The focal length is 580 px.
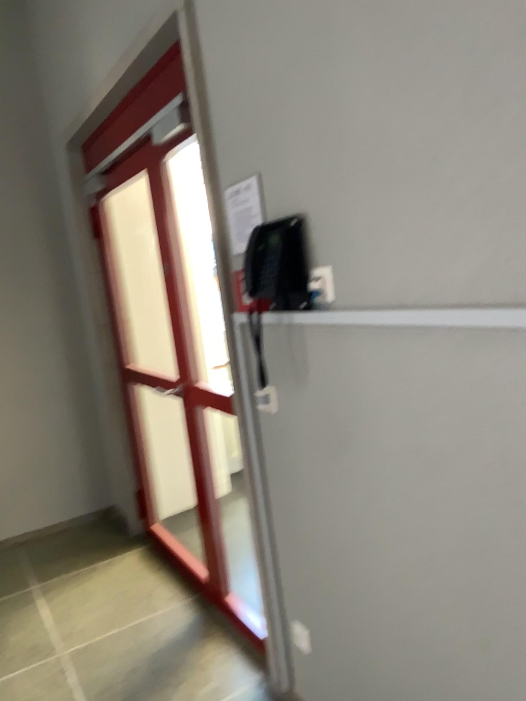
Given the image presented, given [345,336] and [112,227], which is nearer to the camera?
[345,336]

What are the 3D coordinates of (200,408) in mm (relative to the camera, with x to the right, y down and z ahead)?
(-284, 264, 2568)

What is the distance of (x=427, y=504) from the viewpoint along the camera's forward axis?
1290 mm

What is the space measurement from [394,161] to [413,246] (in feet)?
0.59

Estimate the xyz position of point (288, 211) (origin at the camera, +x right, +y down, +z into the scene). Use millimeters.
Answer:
(64, -372, 1568)

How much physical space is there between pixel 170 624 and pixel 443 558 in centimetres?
181

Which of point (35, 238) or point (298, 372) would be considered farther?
point (35, 238)

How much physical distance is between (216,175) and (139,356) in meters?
2.26

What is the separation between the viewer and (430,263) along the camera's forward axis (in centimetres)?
116

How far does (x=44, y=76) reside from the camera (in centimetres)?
355

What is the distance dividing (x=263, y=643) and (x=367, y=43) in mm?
2159

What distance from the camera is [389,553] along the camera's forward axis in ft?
4.74

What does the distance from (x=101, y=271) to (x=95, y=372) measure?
37.1 inches

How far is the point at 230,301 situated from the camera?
1888 mm

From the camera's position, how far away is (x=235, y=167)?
1757mm

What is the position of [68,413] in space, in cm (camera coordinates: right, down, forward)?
(-132, 44, 390)

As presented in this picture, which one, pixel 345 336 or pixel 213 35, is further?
pixel 213 35

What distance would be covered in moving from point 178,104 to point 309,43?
85cm

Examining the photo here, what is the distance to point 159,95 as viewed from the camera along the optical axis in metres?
2.25

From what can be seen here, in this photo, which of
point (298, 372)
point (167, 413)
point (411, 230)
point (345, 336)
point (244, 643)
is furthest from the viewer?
point (167, 413)

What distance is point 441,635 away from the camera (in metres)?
1.33

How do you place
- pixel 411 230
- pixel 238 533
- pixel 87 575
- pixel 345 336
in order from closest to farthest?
pixel 411 230, pixel 345 336, pixel 87 575, pixel 238 533

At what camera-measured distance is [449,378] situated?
117 centimetres
